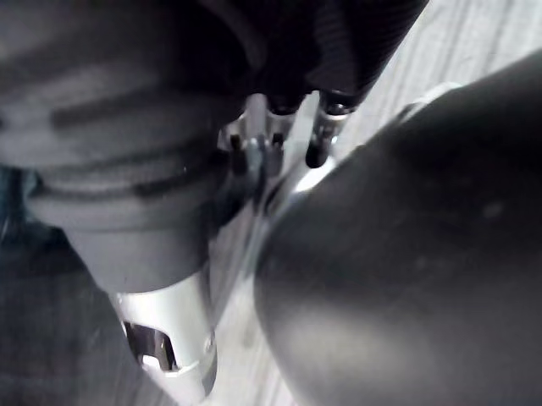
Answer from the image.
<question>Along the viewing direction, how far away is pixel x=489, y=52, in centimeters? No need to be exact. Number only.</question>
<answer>54</answer>
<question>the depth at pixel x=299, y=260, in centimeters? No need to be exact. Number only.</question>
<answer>7</answer>
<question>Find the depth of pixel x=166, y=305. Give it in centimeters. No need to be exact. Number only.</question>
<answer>7</answer>
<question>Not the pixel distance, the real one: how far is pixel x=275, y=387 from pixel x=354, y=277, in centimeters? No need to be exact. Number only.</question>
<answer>68</answer>
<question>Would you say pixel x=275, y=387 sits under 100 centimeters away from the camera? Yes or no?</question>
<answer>Yes.</answer>
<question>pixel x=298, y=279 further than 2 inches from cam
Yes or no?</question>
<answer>Yes.</answer>
